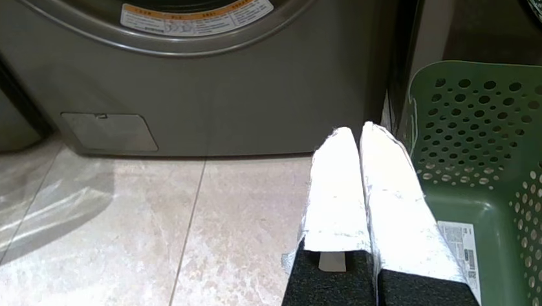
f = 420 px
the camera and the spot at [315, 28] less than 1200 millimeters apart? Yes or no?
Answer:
Yes.
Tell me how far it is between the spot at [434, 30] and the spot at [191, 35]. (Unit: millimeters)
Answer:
Around 382 millimeters.
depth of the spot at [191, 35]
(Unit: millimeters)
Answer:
Around 685 millimeters.
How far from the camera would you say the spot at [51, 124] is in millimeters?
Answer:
Around 895 millimeters.
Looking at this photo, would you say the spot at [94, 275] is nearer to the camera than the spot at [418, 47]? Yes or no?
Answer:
No.
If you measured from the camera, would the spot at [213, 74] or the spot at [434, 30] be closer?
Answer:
The spot at [434, 30].
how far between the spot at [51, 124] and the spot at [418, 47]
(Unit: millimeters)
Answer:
Around 723 millimeters.
